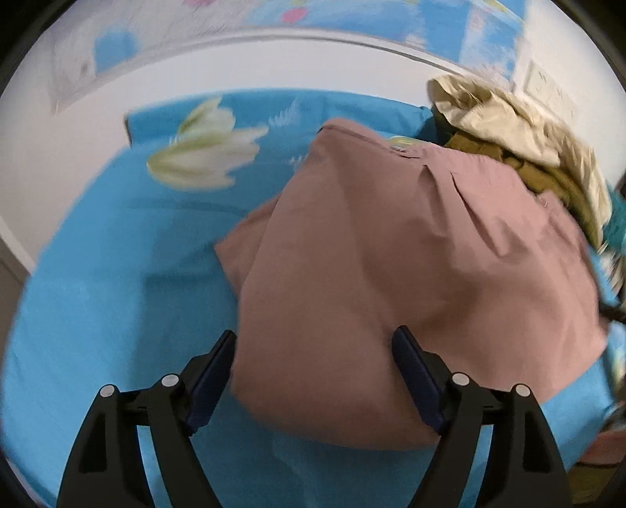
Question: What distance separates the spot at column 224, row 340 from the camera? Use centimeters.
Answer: 9.6cm

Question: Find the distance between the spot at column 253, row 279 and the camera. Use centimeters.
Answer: 11.5cm

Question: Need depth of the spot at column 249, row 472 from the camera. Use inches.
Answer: 3.4in

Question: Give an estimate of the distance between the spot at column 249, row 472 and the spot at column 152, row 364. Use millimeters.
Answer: 81mm

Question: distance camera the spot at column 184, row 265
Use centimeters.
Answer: 14.8cm

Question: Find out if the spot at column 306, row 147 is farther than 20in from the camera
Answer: No

